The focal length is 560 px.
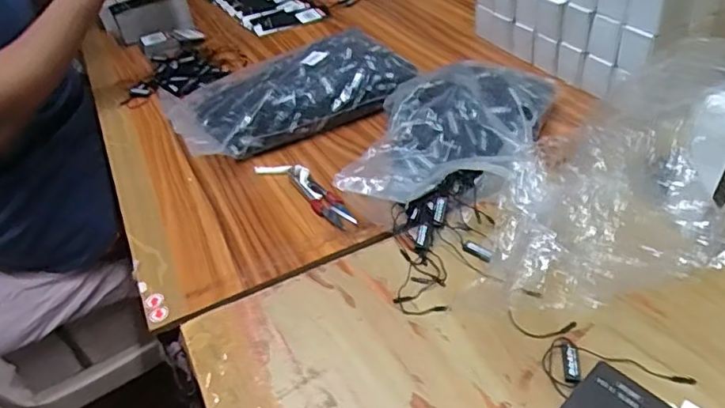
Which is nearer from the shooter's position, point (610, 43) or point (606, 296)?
point (606, 296)

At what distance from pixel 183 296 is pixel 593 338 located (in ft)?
1.01

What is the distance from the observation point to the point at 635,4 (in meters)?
0.52

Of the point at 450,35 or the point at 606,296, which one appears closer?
the point at 606,296

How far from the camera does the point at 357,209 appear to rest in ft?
1.63

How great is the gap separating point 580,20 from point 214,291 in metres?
0.46

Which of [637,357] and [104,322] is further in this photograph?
[104,322]

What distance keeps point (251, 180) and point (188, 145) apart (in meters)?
0.08

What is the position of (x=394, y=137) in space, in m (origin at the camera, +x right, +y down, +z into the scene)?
(0.030, -0.063, 0.528)

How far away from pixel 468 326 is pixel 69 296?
0.70 metres

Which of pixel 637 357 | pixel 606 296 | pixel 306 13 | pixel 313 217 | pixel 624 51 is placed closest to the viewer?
pixel 637 357

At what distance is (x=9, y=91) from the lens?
0.63 meters

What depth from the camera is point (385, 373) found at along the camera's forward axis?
362 millimetres

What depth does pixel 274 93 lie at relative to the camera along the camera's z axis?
1.926 feet

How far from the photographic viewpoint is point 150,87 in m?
0.74

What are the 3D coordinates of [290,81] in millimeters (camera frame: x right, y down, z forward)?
(-77, -131, 598)

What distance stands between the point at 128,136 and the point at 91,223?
0.21m

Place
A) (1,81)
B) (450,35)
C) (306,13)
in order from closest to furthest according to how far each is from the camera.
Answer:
(1,81), (450,35), (306,13)

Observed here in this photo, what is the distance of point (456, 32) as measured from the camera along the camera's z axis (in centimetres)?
79.5

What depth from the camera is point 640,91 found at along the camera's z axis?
54.2cm

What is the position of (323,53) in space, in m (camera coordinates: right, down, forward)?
(-0.045, -0.172, 0.639)

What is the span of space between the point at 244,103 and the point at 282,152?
0.08m

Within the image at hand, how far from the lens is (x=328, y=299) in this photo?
0.41 metres
